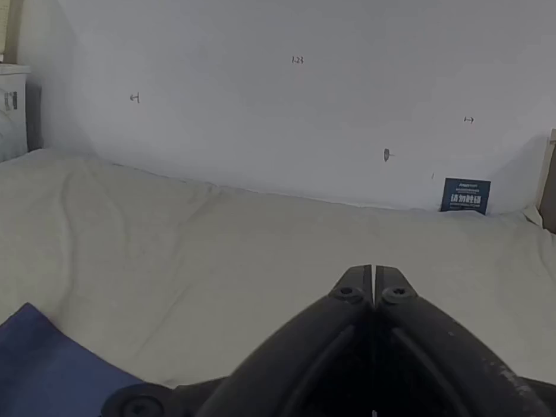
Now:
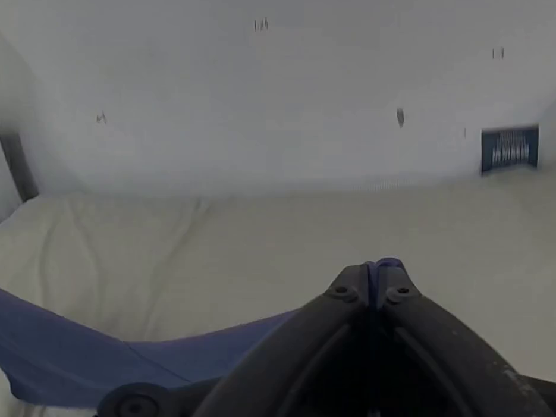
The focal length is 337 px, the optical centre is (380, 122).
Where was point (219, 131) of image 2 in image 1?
[239, 134]
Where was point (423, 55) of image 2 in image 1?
[412, 111]
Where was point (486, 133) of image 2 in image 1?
[449, 180]
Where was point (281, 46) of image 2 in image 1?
[308, 80]
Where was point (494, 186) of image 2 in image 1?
[451, 221]
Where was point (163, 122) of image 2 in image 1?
[192, 115]
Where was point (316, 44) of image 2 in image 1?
[334, 86]
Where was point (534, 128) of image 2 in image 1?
[487, 183]
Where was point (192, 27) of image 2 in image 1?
[240, 47]
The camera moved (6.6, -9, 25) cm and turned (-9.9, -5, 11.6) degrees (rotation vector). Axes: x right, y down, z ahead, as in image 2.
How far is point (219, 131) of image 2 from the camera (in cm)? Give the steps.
Same point in image 1: (239, 134)
Lens distortion: too large to triangulate
Depth by eye ≈ 88.4 cm
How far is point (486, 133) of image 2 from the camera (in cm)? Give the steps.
Same point in image 1: (449, 180)
Lens distortion: small
With the camera's turn undone = (449, 180) rotated by (9.9, 5, -11.6) degrees = (484, 104)
Disparity in y = 104 - 133 = -29 px
Pixels from centre = 104 - 122 = -18 px
Depth = (focal length · move down - pixels from centre · move ahead) / disparity = (337 · (-9) - (-18) · 25) / (-29) = (-3033 - (-450)) / (-29) = -2583 / (-29) = 89.1 cm
